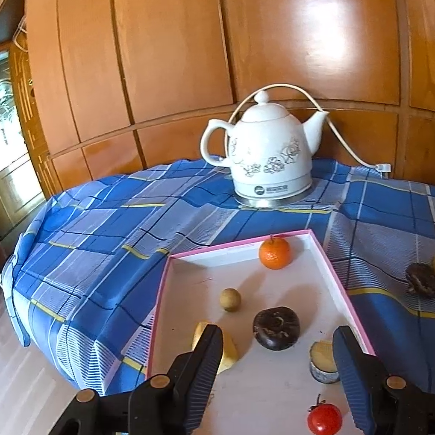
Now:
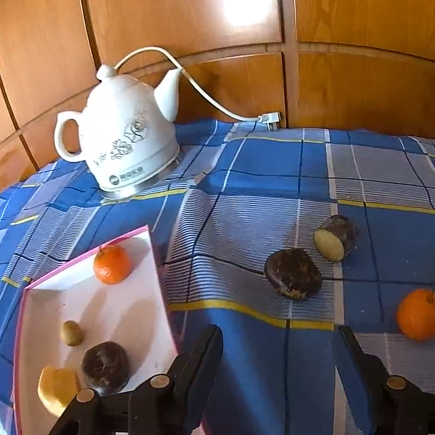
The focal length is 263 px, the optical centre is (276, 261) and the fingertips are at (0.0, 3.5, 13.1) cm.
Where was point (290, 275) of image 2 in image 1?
[426, 277]
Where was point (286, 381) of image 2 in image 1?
[423, 348]
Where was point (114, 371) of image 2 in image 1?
[293, 328]
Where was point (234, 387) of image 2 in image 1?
[395, 348]
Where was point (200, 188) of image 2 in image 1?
[342, 212]
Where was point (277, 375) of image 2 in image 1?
[418, 343]
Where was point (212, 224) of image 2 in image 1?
[357, 239]
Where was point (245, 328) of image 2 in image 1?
[397, 309]
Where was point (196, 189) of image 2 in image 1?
[339, 212]
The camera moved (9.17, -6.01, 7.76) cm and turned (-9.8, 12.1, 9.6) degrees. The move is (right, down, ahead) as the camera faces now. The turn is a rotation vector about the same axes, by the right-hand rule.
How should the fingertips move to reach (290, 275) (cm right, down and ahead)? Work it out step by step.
Match in image 1: (426, 277)
Lens distortion: too large to triangulate
Estimated depth ≈ 20.0 cm
Right of the camera = (x − centre x) × depth ÷ focal length = (290 − 276) × 20.0 ÷ 263 = 1.1 cm
Down from the camera = (y − centre y) × depth ÷ focal length = (275 − 261) × 20.0 ÷ 263 = 1.1 cm
Offset = (right, down, depth) − fingertips = (1.1, 1.1, 20.0) − (0.0, 3.5, 13.1) = (1.1, -2.4, 6.9) cm
If I closed now, would that point be between the fingertips? no
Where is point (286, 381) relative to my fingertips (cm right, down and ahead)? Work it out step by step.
Match in image 1: (423, 348)
Lens distortion: large, but it has little effect on this depth
With the camera's turn undone = (423, 348) rotated by (9.8, -12.1, -9.6) degrees = (361, 277)
Disparity in y = 277 − 381 = -104 px
Pixels from centre = 277 − 261 = 16 px
Depth = (focal length × move down − pixels from centre × move ahead) ÷ disparity = (263 × (-6.01) − 16 × 7.76) ÷ (-104) = (-1580.63 − 124.16) ÷ (-104) = -1704.79 ÷ (-104) = 16.4 cm
Right of the camera ≈ 0.6 cm
Down from the camera ≈ 8.0 cm
Offset = (right, down, depth) − fingertips = (0.6, 8.0, 16.4) − (0.0, 3.5, 13.1) = (0.6, 4.5, 3.3) cm
If I closed now, would that point be between the fingertips? no
